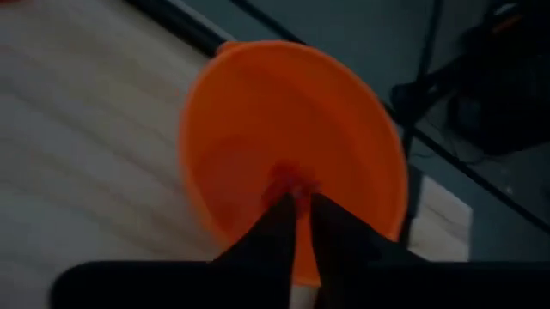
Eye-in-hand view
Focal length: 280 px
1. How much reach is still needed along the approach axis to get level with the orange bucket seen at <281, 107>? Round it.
About 12 cm.
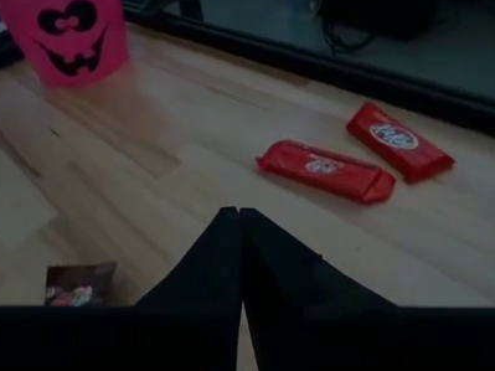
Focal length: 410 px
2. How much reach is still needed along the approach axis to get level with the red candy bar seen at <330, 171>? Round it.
About 16 cm.
